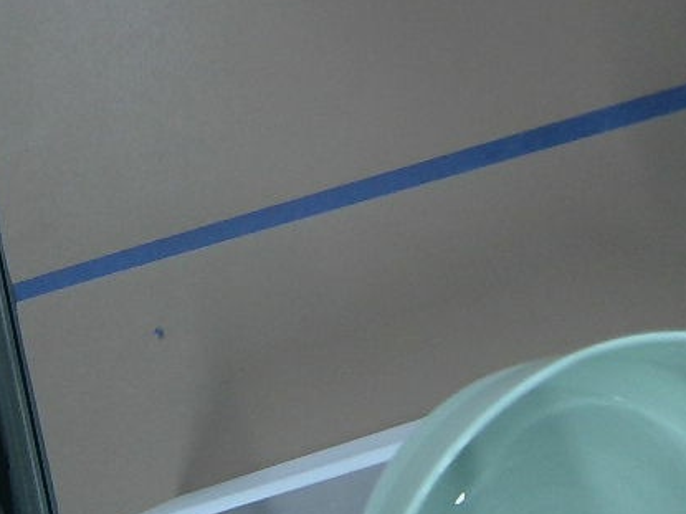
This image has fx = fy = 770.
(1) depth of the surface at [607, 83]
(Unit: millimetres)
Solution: Around 324 mm.
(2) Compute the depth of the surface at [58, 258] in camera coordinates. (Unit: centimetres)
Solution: Looks like 39.3 cm.
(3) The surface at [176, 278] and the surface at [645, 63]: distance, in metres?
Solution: It comes to 0.233 m.
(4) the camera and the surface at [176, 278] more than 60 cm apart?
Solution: No
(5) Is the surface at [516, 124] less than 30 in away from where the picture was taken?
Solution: Yes
